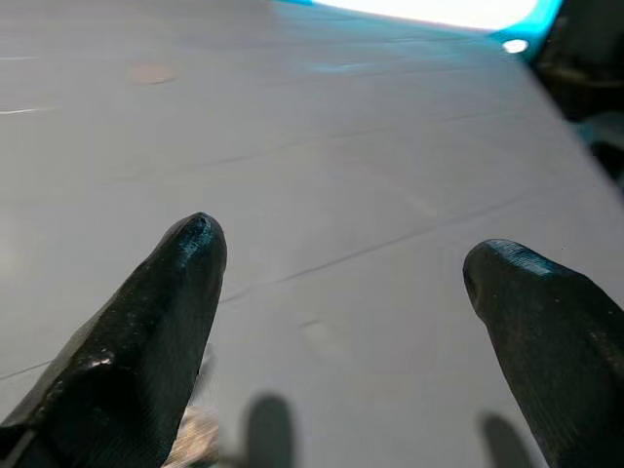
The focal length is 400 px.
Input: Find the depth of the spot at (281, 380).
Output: 13 centimeters
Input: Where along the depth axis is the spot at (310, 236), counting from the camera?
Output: 19 centimeters
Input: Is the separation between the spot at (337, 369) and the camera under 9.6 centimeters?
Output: no
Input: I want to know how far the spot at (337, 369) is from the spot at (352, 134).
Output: 18 centimeters
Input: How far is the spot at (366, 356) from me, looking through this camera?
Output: 14 centimeters
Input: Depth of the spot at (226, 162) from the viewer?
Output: 23 centimeters
